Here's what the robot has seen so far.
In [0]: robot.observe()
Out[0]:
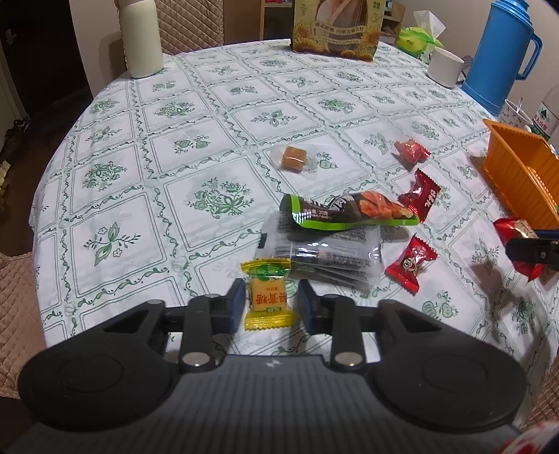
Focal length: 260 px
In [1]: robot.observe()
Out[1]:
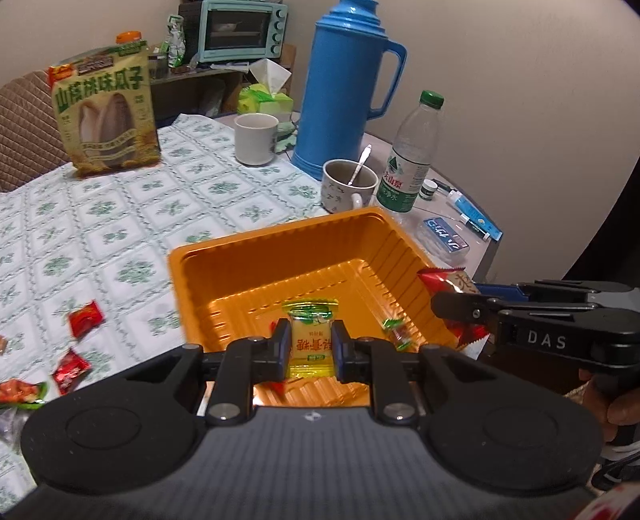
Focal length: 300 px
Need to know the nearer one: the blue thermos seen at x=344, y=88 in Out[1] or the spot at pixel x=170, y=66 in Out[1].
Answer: blue thermos seen at x=344, y=88 in Out[1]
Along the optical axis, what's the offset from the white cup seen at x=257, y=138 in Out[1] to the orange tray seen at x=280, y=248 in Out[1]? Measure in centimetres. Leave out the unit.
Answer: -16.8
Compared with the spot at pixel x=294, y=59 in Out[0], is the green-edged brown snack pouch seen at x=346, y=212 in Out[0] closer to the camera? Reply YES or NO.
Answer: YES
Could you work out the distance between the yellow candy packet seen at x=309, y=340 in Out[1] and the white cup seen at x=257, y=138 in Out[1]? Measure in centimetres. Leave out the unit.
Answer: 45.5
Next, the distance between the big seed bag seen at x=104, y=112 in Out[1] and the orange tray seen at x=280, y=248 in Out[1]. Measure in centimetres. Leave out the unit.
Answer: 40.3
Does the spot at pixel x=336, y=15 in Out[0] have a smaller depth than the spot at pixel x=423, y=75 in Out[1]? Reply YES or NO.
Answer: YES
